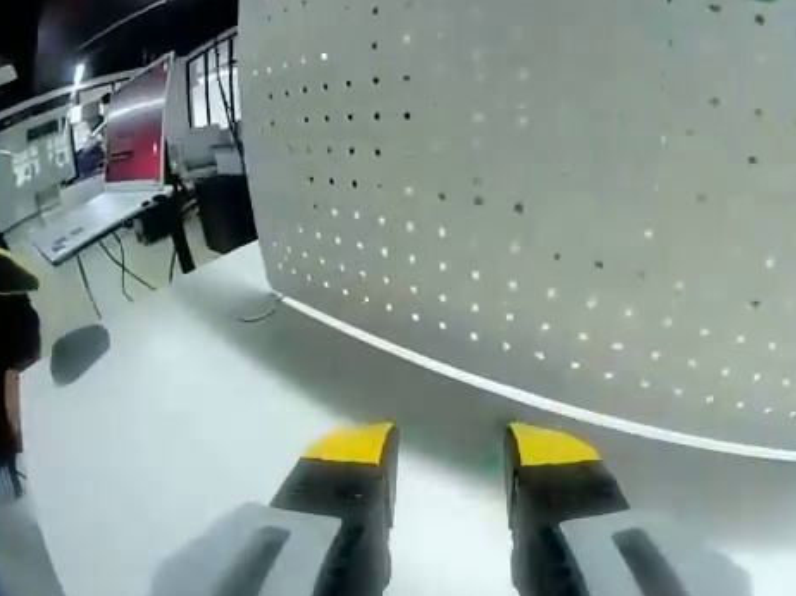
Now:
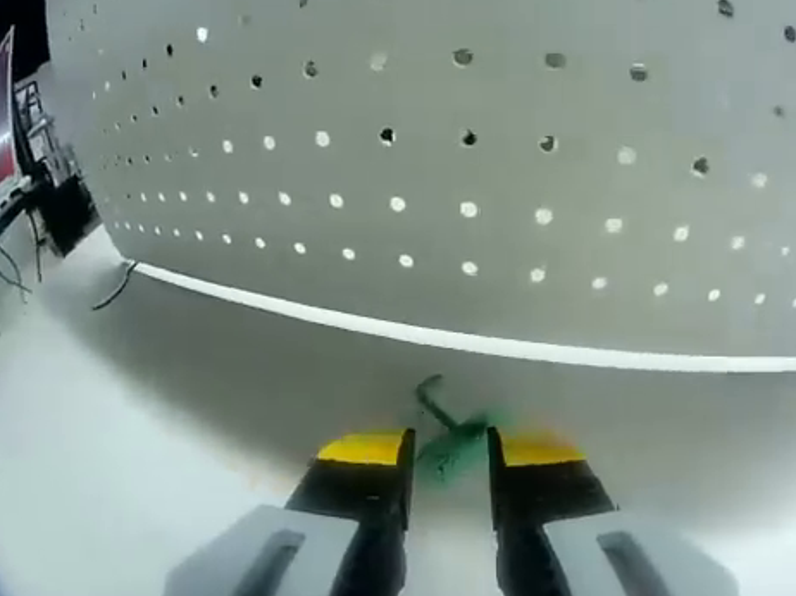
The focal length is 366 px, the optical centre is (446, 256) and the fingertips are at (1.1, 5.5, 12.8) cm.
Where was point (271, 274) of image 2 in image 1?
[391, 322]
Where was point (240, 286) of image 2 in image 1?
[367, 330]
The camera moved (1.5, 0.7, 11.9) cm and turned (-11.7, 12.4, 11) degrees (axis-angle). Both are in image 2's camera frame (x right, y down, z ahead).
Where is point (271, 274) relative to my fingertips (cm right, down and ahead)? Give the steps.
In image 1: (391, 322)
Lens distortion: too large to triangulate
Estimated depth ≈ 17.5 cm
Right of the camera ≈ -9.1 cm
Down from the camera ≈ 0.9 cm
Offset = (right, down, depth) - fingertips = (-9.1, 0.9, 17.5) - (1.1, 5.5, 12.8) = (-10.2, -4.6, 4.7) cm
Between the fingers? no
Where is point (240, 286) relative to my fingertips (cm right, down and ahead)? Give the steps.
In image 1: (367, 330)
Lens distortion: too large to triangulate
Estimated depth ≈ 19.2 cm
Right of the camera ≈ -12.2 cm
Down from the camera ≈ 1.8 cm
Offset = (right, down, depth) - fingertips = (-12.2, 1.8, 19.2) - (1.1, 5.5, 12.8) = (-13.3, -3.7, 6.4) cm
Between the fingers? no
